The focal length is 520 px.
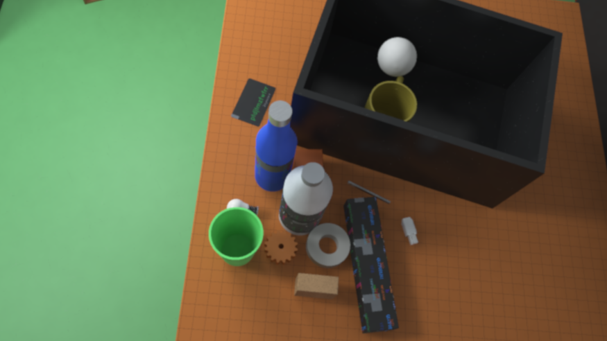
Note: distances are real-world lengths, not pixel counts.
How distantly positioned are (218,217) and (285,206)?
9.8 centimetres

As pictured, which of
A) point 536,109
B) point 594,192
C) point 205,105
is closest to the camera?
point 536,109

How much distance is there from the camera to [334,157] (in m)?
0.902

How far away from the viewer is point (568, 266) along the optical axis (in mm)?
872

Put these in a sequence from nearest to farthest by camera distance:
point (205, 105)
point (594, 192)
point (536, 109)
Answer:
point (536, 109)
point (594, 192)
point (205, 105)

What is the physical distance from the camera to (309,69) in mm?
764

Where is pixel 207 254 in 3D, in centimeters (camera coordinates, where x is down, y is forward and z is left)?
(13.3, 81.9, 15.3)

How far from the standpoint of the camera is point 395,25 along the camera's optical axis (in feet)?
3.032

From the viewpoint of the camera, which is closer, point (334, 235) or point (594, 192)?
point (334, 235)

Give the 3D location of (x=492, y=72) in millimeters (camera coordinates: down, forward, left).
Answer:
(-182, 957, -352)

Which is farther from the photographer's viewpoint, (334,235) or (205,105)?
(205,105)

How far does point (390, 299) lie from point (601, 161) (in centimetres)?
50.3

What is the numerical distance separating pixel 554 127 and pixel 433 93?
9.33 inches

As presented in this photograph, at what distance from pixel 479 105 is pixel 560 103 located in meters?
0.167

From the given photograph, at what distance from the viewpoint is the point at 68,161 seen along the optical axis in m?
1.647

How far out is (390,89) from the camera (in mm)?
869

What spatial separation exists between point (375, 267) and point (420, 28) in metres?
0.426

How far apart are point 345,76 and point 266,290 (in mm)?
418

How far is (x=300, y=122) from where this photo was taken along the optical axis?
2.698 ft

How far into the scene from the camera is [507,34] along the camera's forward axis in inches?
33.90

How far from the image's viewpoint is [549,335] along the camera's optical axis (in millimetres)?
825

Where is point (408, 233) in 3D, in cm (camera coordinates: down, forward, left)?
(10.5, 85.0, -17.4)
